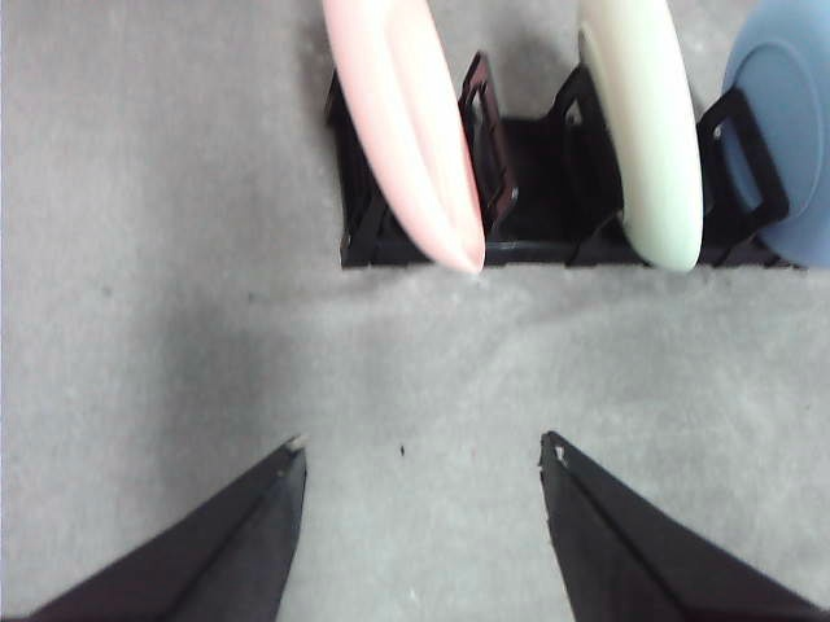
Query: If the end effector should aim straight at the blue plate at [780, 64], what in-plane move is needed? (in inches) A rough figure will do.
Result: 9in to the right, 3in up
Query: Would moving the gripper 5in in its pointing direction leave it still before the blue plate? Answer yes or no.
Result: yes
